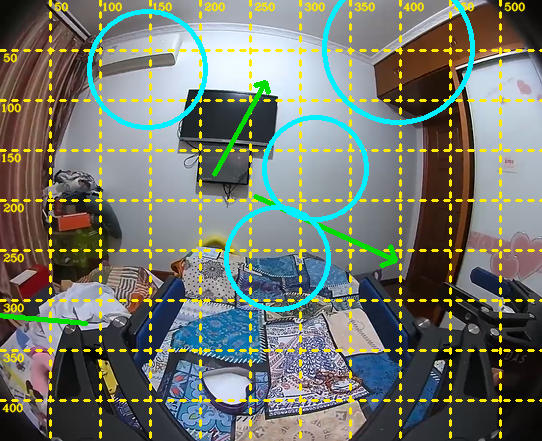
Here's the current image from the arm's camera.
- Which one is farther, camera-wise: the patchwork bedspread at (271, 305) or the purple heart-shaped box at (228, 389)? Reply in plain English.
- Depth comparison of the patchwork bedspread at (271, 305) and the purple heart-shaped box at (228, 389): the farther is the patchwork bedspread.
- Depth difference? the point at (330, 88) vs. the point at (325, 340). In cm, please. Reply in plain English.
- Relative to the point at (325, 340), the point at (330, 88) is further back by 121.2 cm.
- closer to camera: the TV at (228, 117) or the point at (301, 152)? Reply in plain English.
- Comparing the TV at (228, 117) and the point at (301, 152), the smaller distance from the camera belongs to the TV at (228, 117).
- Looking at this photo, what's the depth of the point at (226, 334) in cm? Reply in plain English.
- From the viewpoint of this photo, the point at (226, 334) is 45.5 cm away.
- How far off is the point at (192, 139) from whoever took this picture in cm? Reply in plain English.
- The point at (192, 139) appears at a camera distance of 142.6 cm.
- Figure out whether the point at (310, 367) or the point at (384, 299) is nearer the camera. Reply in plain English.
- Depth-wise, of the point at (384, 299) and the point at (310, 367), the nearer is the point at (384, 299).
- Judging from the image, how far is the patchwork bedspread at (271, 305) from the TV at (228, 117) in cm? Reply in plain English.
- Between the patchwork bedspread at (271, 305) and the TV at (228, 117), the distance is 137.1 cm.
